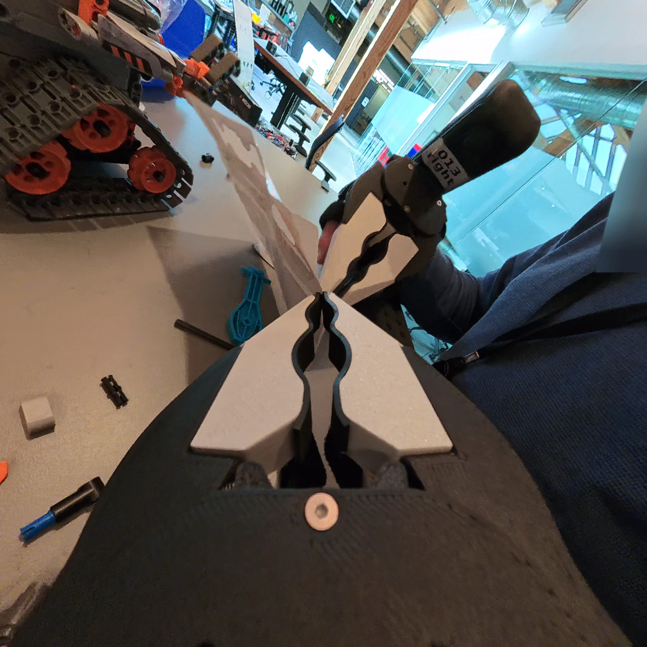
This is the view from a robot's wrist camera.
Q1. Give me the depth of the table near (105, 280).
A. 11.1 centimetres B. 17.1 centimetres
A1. B

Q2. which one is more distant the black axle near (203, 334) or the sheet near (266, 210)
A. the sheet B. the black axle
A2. B

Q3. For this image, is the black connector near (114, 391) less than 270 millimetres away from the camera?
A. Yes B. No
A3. A

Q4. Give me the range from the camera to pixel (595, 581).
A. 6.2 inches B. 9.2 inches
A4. A

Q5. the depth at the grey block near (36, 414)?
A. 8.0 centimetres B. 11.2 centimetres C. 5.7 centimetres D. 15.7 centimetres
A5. B

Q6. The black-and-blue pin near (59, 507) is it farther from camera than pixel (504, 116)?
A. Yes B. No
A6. B

